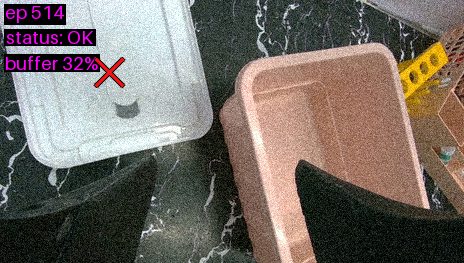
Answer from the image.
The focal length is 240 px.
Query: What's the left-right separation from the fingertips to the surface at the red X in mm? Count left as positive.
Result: +152
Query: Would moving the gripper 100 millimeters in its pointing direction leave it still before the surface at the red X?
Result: Yes
